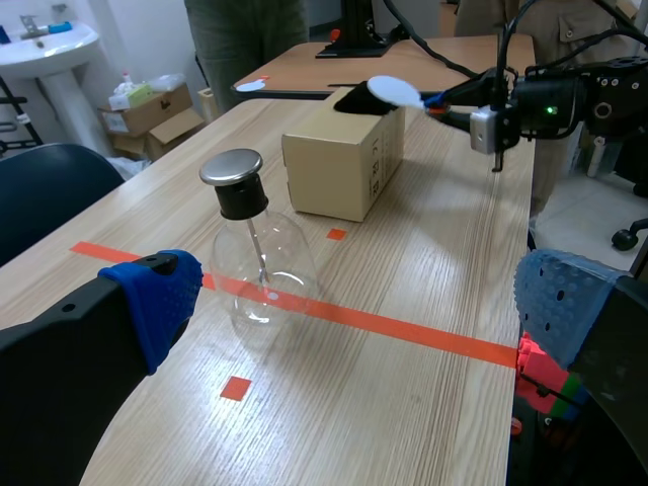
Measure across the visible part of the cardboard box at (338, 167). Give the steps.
Real size ~ 12.4 cm
Opposite edges: (330, 216), (348, 114)
Apparent size = sqrt((348 - 330)**2 + (216 - 114)**2) = 104 px
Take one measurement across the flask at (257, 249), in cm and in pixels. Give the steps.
Real size ~ 16.0 cm
Opposite edges: (235, 149), (275, 325)
Apparent size = sqrt((275 - 235)**2 + (325 - 149)**2) = 180 px
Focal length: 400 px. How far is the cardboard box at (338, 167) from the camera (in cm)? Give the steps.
Depth = focal length * real size / apparent size = 400 * 12.4 / 104 = 47.7 cm
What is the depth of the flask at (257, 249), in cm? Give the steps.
Depth = focal length * real size / apparent size = 400 * 16.0 / 180 = 35.6 cm
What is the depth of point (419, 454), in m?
0.274
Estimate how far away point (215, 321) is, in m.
0.391
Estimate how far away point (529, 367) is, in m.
0.302
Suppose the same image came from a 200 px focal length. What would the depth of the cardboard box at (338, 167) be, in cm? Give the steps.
Depth = focal length * real size / apparent size = 200 * 12.4 / 104 = 23.8 cm
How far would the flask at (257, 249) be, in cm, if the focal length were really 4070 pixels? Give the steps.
Depth = focal length * real size / apparent size = 4070 * 16.0 / 180 = 361.8 cm
